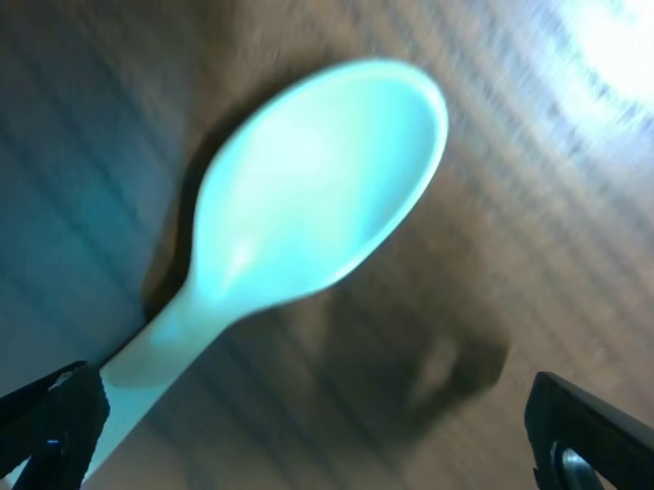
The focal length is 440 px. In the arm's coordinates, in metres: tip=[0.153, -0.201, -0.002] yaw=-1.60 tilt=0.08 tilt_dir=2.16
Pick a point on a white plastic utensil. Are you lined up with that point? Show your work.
White plastic utensil: at (318, 177)
Where the gripper would land: (312, 360)
Error right in the image: about 0.001 m
Error up in the image: about 0.049 m
Image right, in the arm's axes = (cos(yaw), sin(yaw)) = (cos(-1.60), sin(-1.60)) = (-0.029, -1.000)
Image up, in the arm's axes = (-sin(yaw), cos(yaw)) = (1.000, -0.029)
Move = error right * image right + error up * image up = 0.001 * (-0.029, -1.000) + 0.049 * (1.000, -0.029) = (0.049, -0.002) m
New position = tip + move = (0.153, -0.201) + (0.049, -0.002) = (0.202, -0.203) m
Distance to move = sqrt(0.049^2 + (-0.002)^2) = 0.049 m
Lined up (within 0.02 m)? 0.049 >= 0.02, so no
